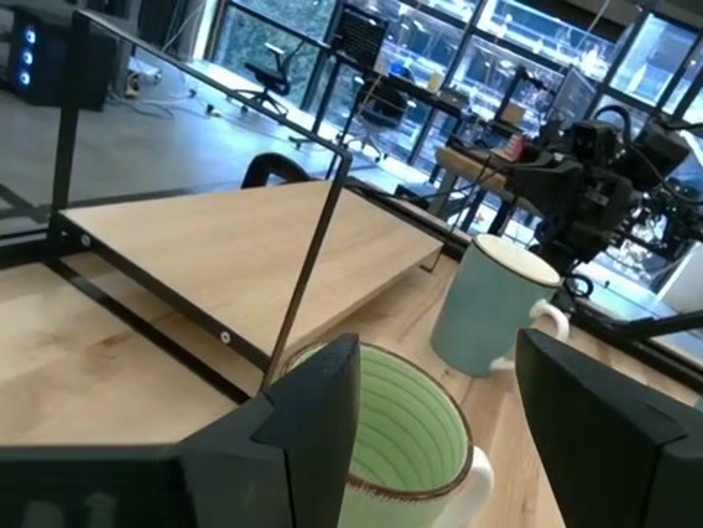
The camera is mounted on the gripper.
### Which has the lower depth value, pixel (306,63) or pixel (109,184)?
pixel (109,184)

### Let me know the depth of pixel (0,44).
2.96 metres

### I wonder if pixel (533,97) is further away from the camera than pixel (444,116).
no

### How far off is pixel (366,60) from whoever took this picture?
3.86 metres

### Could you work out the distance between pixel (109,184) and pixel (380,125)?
2.48 metres

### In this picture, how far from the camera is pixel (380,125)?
4.21 metres

